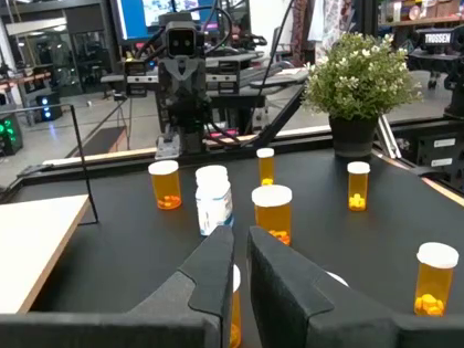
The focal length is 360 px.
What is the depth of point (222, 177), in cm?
45.3
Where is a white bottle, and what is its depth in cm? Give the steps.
Pixel: (214, 198)
Edges: (197, 202), (231, 198)
Size in pixels = sqrt((231 - 197)^2 + (202 - 198)^2) = 34 px
Actual size: about 4.3 cm
Distance = focal length * actual size / size in pixels = 360 * 4.3 / 34 = 45.5 cm
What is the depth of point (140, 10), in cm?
133.3
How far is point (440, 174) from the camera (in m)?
0.58
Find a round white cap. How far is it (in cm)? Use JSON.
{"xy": [438, 255], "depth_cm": 27.7}
